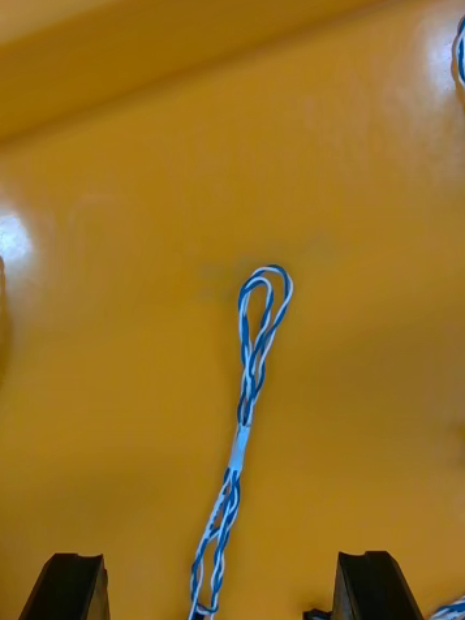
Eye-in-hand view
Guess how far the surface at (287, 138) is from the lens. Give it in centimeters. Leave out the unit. 16.8
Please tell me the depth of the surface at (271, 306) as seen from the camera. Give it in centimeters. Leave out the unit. 18.0
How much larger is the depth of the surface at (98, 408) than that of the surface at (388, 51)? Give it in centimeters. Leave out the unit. 2.5
